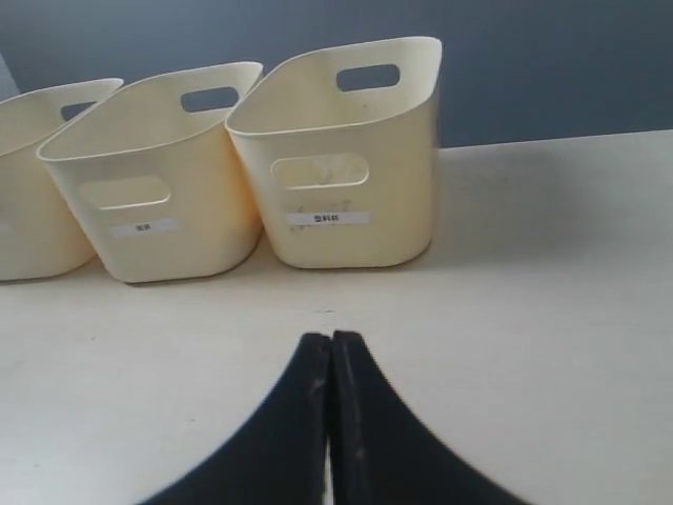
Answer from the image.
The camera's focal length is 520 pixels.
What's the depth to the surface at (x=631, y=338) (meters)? About 0.349 m.
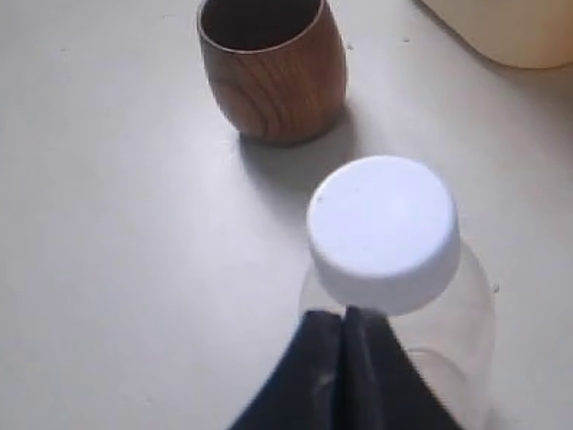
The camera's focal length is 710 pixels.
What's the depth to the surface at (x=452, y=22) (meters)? About 0.417 m.
